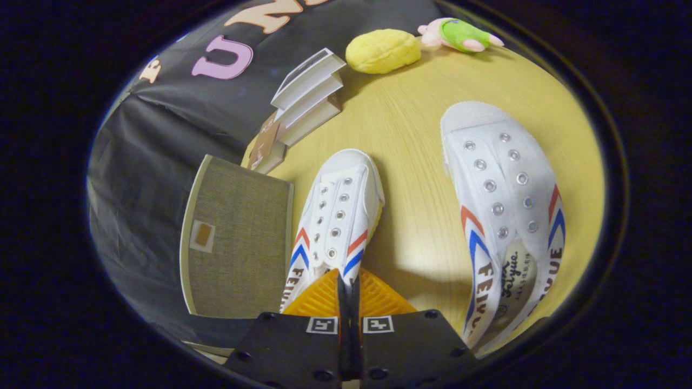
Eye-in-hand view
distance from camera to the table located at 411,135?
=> 20.0 centimetres
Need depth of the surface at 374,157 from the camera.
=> 22.8 centimetres
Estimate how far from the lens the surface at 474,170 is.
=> 9.9 centimetres
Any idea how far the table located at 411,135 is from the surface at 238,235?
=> 27.7 centimetres
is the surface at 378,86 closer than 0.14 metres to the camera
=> no
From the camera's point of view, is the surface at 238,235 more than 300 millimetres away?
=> no
